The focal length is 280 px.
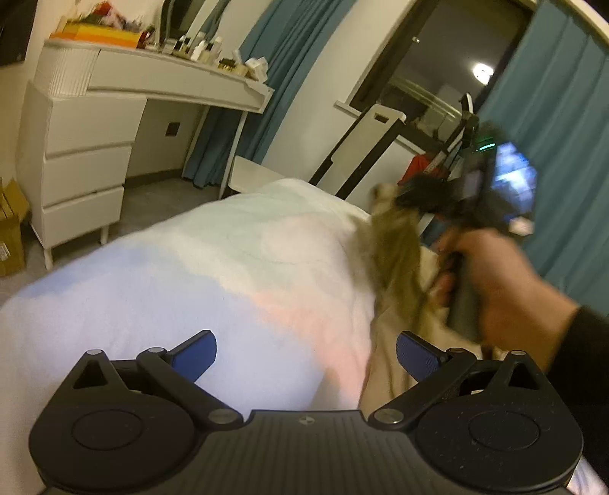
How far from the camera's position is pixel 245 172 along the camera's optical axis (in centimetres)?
125.4

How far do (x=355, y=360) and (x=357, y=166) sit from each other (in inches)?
40.31

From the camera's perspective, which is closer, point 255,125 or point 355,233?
point 355,233

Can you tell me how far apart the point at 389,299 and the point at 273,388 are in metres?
0.209

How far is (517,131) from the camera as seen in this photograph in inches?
46.21

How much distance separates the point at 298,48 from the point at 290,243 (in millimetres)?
1883

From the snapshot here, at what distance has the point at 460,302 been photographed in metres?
0.214

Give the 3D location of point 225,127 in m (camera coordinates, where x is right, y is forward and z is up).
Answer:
(-0.547, 1.678, 0.913)

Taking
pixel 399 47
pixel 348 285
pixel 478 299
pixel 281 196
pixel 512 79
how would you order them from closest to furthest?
pixel 478 299 < pixel 348 285 < pixel 281 196 < pixel 512 79 < pixel 399 47

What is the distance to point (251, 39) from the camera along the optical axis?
1.480 metres

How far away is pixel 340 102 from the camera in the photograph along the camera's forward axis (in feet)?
5.474

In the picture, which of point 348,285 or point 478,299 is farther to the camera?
point 348,285

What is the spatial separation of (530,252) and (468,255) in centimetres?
164.1

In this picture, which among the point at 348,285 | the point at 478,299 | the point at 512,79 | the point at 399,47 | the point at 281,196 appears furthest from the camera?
the point at 399,47

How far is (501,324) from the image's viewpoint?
0.187 m

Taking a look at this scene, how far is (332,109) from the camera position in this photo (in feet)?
5.576

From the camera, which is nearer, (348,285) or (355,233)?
(348,285)

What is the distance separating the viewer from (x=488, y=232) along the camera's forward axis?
20.5cm

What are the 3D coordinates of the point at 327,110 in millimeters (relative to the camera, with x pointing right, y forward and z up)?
(126, 1712, 1037)

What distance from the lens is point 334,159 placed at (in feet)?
4.459

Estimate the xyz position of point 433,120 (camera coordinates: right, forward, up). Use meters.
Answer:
(0.825, 1.573, 0.953)

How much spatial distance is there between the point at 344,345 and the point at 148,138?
1680 mm

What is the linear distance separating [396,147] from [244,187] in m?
0.995
